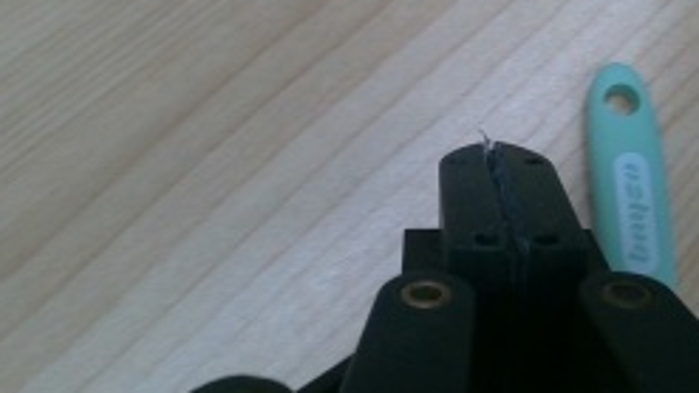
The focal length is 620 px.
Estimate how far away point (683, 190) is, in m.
0.13
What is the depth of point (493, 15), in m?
0.14
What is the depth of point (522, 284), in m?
0.08
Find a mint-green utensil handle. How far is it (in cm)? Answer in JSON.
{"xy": [632, 193], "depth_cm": 12.6}
